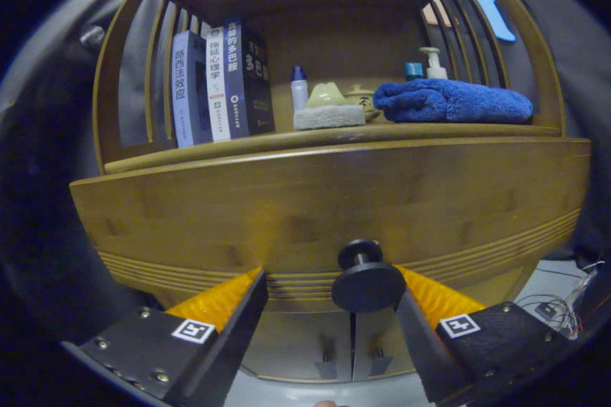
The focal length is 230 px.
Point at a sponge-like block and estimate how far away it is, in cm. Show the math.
Pixel: (329, 116)
Edges: (293, 119), (364, 114)
Span in the image = √((364 − 293)² + (119 − 114)²) = 71 px
Actual span ≈ 6.8 cm
Distance from the camera = focal length × actual span ÷ span in the image = 230 × 6.8 ÷ 71 = 22.0 cm
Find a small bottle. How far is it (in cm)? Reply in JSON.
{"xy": [300, 84], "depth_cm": 38.5}
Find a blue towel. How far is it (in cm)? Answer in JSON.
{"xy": [426, 100], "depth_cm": 19.9}
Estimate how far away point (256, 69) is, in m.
0.383
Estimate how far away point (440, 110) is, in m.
0.189
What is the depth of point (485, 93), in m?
0.178
